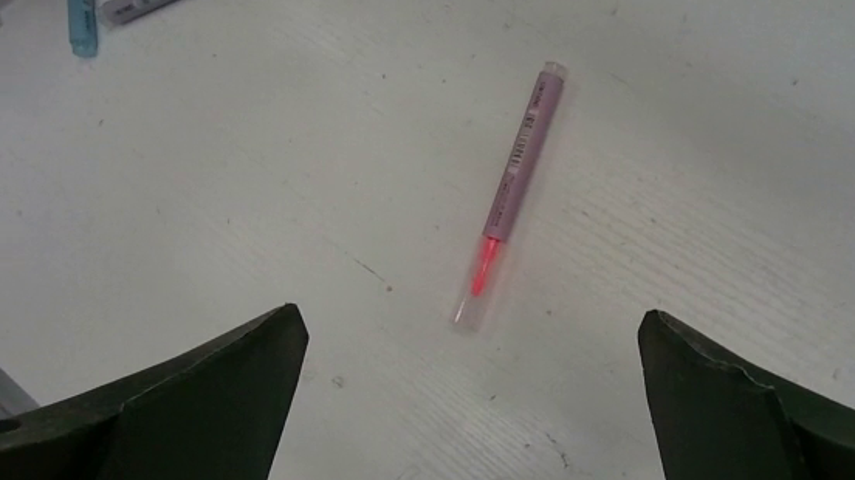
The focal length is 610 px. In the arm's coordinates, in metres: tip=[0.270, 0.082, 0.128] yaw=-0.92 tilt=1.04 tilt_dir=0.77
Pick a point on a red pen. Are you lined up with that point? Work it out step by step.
Red pen: pixel (513, 192)
Spot straight below the gripper: (530, 331)
Gap right in the image ≈ -0.006 m
Gap up in the image ≈ 0.058 m
Image right, in the arm's axes = (cos(yaw), sin(yaw)) = (cos(-0.92), sin(-0.92)) = (0.606, -0.796)
Image up, in the arm's axes = (-sin(yaw), cos(yaw)) = (0.796, 0.606)
Move = gap right × image right + gap up × image up = -0.006 × (0.606, -0.796) + 0.058 × (0.796, 0.606) = (0.043, 0.040) m
Target = tip + move = (0.270, 0.082) + (0.043, 0.040) = (0.313, 0.122) m
Length of the move = √(0.043² + 0.040²) = 0.059 m
Lined up (within 0.02 m)? 0.059 ≥ 0.02, so no
